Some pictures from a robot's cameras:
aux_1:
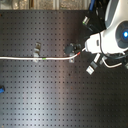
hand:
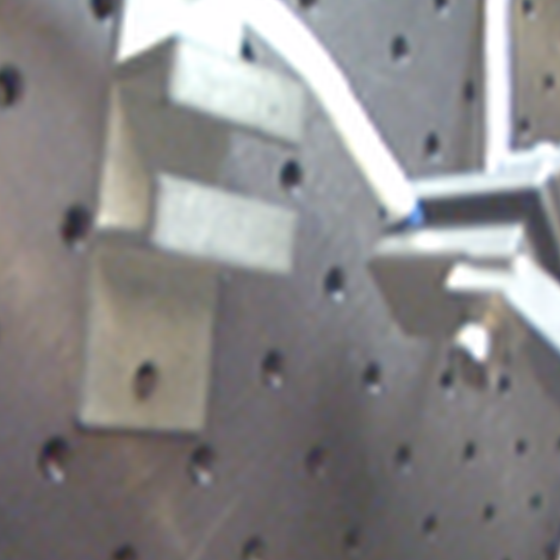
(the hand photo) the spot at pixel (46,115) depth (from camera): 12 centimetres
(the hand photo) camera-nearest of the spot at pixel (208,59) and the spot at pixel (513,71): the spot at pixel (208,59)
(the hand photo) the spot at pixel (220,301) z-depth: 14 centimetres
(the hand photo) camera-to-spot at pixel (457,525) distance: 20 centimetres
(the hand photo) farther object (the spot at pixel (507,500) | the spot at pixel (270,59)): the spot at pixel (507,500)
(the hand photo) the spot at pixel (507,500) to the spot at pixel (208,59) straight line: 17 centimetres
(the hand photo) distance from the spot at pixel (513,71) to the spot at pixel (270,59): 11 centimetres
